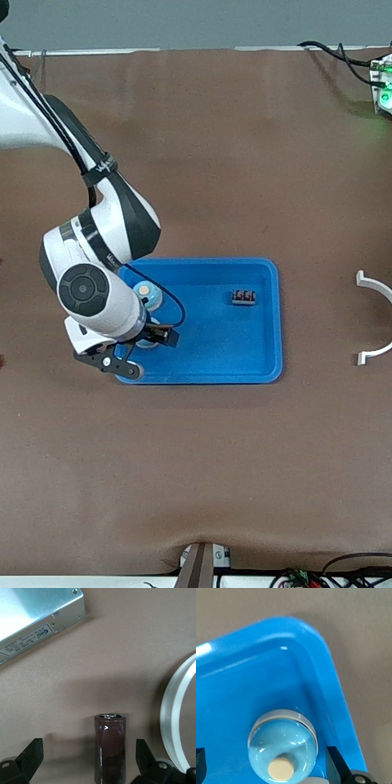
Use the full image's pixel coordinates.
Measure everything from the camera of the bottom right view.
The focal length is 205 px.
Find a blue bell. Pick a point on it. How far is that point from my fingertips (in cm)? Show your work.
Where the fingertips would meet: pixel (265, 751), depth: about 16.4 cm
Blue bell: pixel (282, 752), depth: about 15.8 cm
Ahead = object depth - fingertip depth = 15.8 - 16.4 = -0.6 cm
Right of the fingertips: about 1.4 cm
Down from the fingertips: about -0.1 cm
Straight-line distance = sqrt(ahead^2 + right^2 + down^2) = sqrt((-0.6)^2 + 1.4^2 + (-0.1)^2) = 1.5 cm
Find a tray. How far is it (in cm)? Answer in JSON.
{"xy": [215, 724], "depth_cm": 19.9}
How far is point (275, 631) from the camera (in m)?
0.140
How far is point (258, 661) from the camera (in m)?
0.180
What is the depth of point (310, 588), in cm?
16.5
